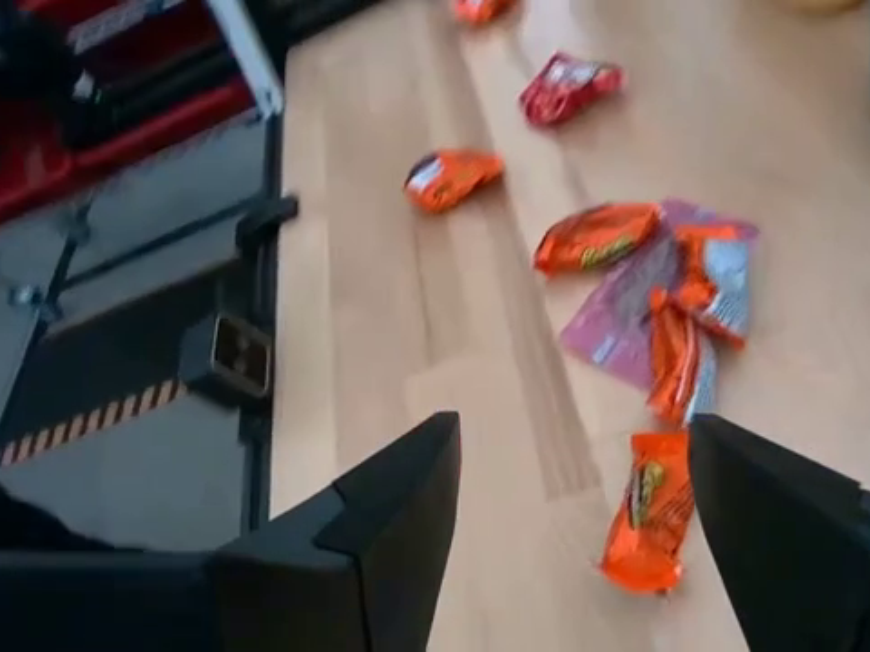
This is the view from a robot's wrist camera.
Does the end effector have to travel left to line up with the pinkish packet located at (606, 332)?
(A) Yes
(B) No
(B) No
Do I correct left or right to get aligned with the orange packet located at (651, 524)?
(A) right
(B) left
(A) right
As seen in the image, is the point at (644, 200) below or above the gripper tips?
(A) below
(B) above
(B) above
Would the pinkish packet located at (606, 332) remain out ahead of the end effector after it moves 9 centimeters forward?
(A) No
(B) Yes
(B) Yes
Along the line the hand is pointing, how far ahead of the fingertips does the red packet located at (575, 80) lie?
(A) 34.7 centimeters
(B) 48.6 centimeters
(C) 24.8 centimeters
(A) 34.7 centimeters
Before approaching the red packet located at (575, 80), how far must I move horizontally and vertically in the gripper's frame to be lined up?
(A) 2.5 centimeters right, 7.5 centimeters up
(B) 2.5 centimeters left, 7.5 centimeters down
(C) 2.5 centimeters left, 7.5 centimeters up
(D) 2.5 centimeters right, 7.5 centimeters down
(A) 2.5 centimeters right, 7.5 centimeters up
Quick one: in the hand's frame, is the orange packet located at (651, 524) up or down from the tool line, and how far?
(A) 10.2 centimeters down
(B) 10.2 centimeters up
(A) 10.2 centimeters down
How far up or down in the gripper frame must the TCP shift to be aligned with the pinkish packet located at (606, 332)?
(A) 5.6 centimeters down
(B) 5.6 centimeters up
(A) 5.6 centimeters down
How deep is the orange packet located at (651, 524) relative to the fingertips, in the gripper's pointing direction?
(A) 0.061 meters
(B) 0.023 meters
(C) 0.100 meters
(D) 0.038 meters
(C) 0.100 meters
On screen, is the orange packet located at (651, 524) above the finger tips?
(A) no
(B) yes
(A) no
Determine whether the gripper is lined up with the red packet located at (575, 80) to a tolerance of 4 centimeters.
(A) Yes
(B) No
(B) No
